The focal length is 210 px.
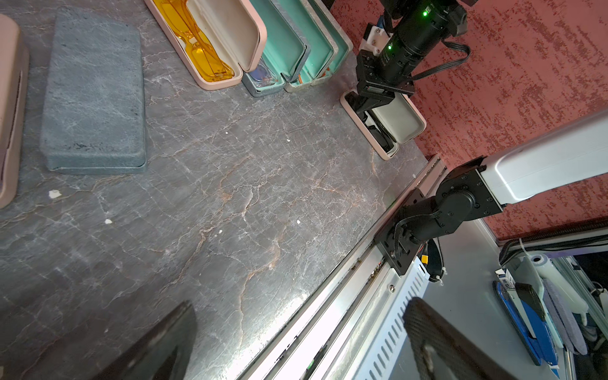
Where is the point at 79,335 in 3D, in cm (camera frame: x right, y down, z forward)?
(-16.4, 10.2, 15.7)

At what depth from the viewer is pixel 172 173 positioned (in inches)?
9.22

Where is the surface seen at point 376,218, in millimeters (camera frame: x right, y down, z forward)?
(133, 50, 379)

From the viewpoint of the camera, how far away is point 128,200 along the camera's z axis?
0.204 meters

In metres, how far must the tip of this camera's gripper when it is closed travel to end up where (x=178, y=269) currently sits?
0.161

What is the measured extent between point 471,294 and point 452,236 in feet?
0.373

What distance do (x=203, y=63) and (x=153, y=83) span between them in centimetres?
7.1

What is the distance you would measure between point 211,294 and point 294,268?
3.80 inches

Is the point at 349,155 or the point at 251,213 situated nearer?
the point at 251,213

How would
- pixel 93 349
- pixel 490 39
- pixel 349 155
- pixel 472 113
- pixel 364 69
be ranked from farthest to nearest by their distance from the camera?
pixel 472 113 > pixel 490 39 > pixel 349 155 > pixel 364 69 > pixel 93 349

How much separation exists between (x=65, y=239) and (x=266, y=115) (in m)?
0.261

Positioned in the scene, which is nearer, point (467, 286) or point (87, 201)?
point (87, 201)

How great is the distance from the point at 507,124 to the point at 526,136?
44mm

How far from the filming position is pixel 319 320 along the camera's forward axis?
10.04 inches

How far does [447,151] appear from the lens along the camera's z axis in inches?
23.65

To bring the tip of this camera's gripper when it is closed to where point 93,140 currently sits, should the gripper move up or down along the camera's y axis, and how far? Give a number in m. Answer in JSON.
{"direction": "up", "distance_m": 0.088}

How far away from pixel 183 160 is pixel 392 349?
352 millimetres

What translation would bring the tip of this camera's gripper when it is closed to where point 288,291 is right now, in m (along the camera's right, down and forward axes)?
(-0.016, 0.062, 0.154)

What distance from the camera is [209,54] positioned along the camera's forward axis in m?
0.305

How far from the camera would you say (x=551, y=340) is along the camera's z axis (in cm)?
42.9

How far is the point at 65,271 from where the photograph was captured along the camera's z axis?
0.166m

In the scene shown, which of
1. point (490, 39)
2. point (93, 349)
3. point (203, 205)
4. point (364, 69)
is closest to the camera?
point (93, 349)

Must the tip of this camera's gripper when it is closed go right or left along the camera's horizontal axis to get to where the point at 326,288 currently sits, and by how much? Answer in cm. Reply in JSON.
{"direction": "right", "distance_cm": 3.2}

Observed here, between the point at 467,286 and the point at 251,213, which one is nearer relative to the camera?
the point at 251,213

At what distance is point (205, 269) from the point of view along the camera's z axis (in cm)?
21.4

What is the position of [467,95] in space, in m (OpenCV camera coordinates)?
(0.410, -0.214, 0.525)

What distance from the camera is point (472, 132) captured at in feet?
1.795
